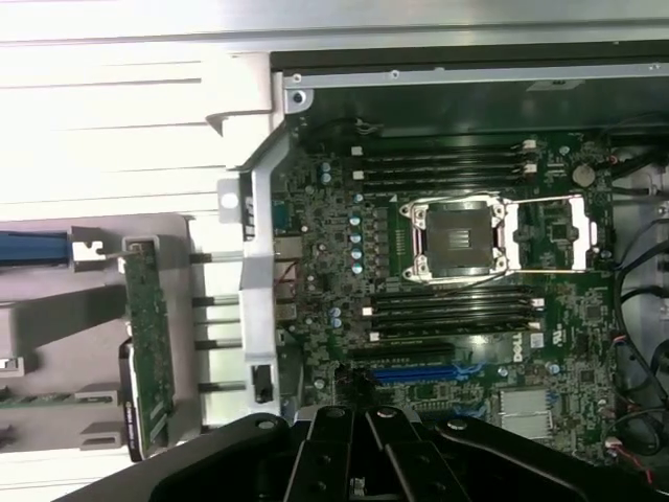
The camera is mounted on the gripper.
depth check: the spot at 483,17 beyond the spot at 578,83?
Yes.
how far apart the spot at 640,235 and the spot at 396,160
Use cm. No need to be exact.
24cm.
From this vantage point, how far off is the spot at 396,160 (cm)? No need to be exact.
36cm.
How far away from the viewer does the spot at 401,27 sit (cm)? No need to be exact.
37cm.
